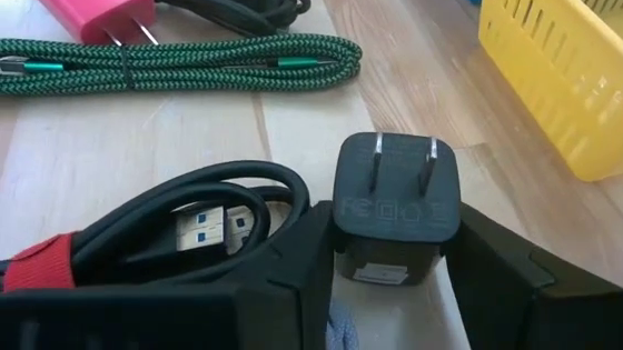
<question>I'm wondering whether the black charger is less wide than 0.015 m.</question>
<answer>No.</answer>
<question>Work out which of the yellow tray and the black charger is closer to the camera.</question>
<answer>The black charger.</answer>
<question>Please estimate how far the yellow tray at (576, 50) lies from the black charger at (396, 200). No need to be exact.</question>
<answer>Approx. 0.09 m.</answer>
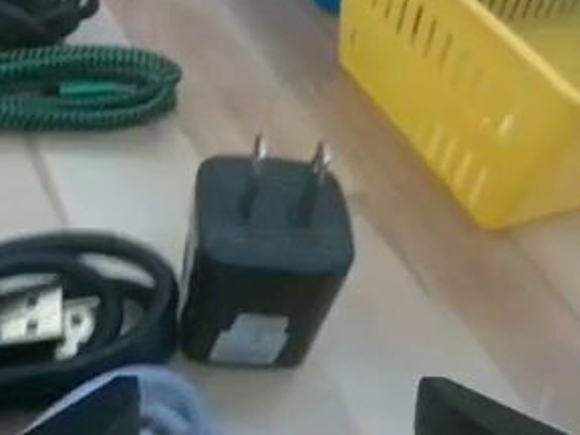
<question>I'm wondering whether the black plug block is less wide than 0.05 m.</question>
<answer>Yes.</answer>
